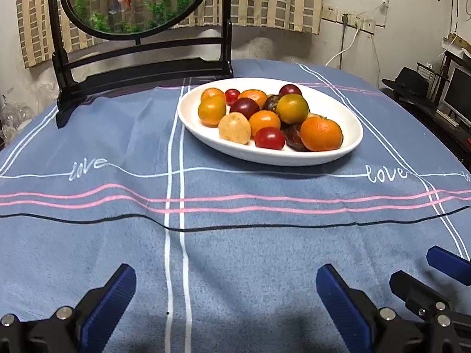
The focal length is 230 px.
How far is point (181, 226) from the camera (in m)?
0.189
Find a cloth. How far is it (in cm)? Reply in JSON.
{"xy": [225, 225], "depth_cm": 18.9}
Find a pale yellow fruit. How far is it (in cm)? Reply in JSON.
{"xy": [235, 128], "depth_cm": 24.0}
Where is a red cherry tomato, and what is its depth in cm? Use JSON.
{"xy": [269, 138], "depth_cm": 23.0}
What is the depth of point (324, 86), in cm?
41.1
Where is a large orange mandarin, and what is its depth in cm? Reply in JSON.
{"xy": [321, 134], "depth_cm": 20.4}
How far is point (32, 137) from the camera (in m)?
0.300
